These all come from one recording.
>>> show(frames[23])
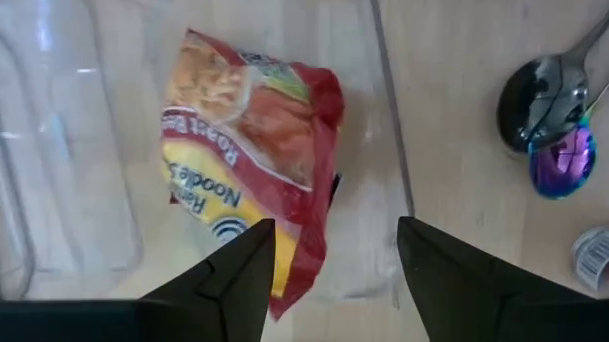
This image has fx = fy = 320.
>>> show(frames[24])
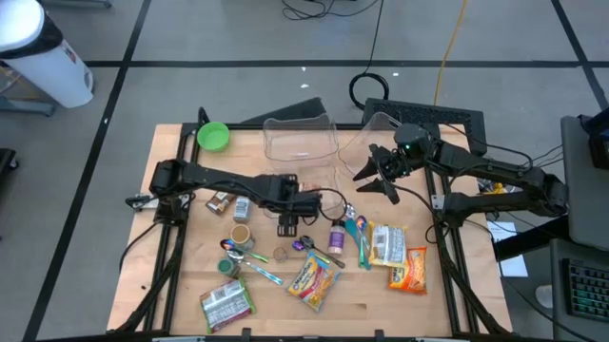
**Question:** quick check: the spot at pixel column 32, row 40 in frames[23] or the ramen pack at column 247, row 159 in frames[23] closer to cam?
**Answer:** That would be the ramen pack at column 247, row 159 in frames[23].

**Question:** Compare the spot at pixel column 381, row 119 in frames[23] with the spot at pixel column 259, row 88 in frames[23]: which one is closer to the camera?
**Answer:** The spot at pixel column 259, row 88 in frames[23].

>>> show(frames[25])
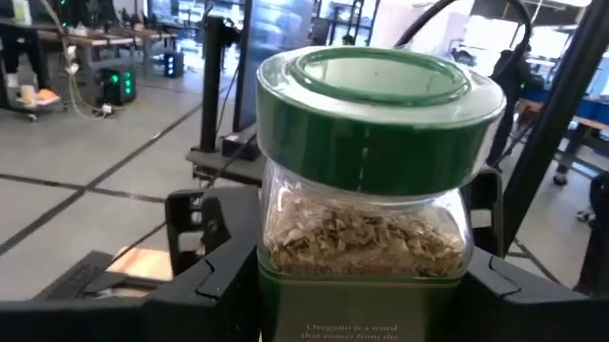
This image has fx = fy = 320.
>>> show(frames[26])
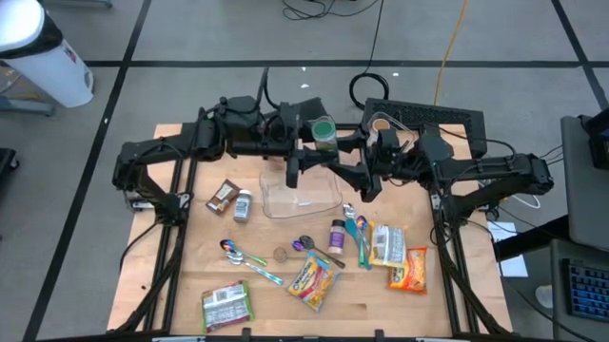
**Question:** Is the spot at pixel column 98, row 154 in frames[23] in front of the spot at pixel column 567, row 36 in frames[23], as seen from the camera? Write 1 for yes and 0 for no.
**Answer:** 0

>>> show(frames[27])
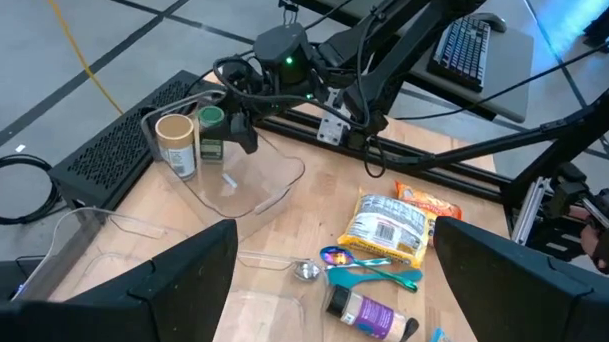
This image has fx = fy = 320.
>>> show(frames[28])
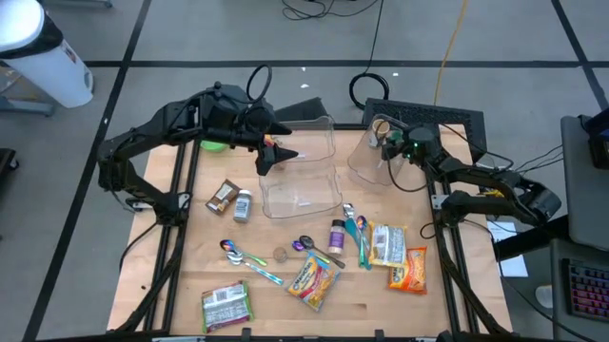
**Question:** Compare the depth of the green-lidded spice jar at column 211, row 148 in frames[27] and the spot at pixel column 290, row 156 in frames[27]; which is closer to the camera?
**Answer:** the green-lidded spice jar at column 211, row 148 in frames[27]

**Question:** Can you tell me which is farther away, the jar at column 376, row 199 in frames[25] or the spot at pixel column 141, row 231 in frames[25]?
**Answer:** It's the spot at pixel column 141, row 231 in frames[25].

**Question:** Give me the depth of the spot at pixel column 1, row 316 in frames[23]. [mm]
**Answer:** The depth is 36 millimetres.

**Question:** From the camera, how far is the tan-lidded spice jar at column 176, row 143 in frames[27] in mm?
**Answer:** Somewhere near 505 millimetres.

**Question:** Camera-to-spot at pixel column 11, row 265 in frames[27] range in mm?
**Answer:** Depth: 767 millimetres.

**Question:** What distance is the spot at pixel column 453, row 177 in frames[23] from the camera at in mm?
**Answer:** Maybe 186 millimetres.

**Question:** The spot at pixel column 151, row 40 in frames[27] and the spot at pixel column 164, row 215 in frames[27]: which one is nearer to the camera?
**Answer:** The spot at pixel column 164, row 215 in frames[27] is in front.

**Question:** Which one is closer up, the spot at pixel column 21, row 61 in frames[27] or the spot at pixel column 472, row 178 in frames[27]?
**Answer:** Looks like the spot at pixel column 472, row 178 in frames[27].

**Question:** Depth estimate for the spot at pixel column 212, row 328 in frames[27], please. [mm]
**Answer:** Roughly 87 millimetres from the viewpoint.

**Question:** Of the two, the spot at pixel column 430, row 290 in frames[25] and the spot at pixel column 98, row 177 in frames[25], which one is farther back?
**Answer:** the spot at pixel column 98, row 177 in frames[25]

